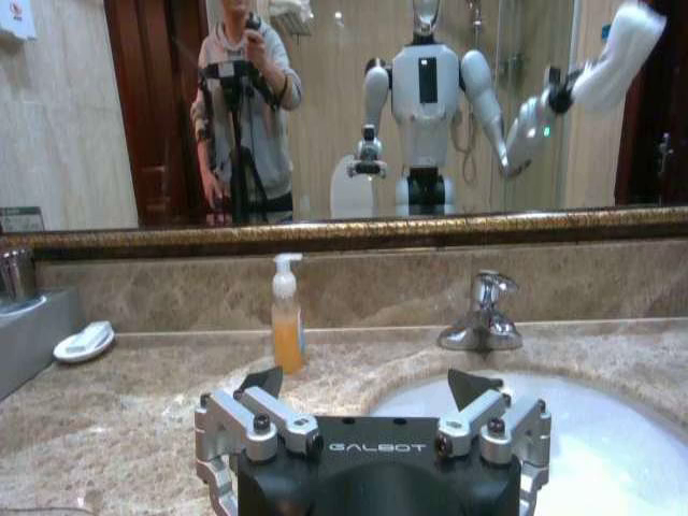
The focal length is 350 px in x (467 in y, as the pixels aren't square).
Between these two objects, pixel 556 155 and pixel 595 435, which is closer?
pixel 595 435

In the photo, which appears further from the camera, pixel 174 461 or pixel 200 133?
pixel 200 133

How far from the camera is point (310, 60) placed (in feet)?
9.57

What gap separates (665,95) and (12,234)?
7.859 feet

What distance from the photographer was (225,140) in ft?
5.48

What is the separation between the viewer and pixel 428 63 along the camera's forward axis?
1227 mm

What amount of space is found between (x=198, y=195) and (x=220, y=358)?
4.947ft

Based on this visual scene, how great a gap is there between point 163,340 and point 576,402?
78.6 cm

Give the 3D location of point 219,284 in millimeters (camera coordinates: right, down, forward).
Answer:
(-273, 36, 735)

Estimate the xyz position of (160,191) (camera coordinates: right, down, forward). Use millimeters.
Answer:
(-1079, -300, 1988)

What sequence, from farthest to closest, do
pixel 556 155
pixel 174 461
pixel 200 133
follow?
pixel 556 155
pixel 200 133
pixel 174 461

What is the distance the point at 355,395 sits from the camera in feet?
1.83

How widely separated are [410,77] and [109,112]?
1062 millimetres

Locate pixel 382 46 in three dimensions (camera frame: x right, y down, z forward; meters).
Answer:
(0.272, -1.308, 2.817)

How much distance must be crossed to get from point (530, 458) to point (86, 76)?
144.0 cm

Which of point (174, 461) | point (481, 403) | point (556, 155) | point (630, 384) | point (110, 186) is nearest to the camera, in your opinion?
point (481, 403)

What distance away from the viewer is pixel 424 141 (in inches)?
49.46

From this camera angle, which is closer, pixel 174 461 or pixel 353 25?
pixel 174 461

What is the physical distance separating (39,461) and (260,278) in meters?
0.39

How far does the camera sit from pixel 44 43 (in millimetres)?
990

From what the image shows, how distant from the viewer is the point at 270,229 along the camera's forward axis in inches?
27.48

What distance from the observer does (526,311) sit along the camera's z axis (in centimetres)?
70.3

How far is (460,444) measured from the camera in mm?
118
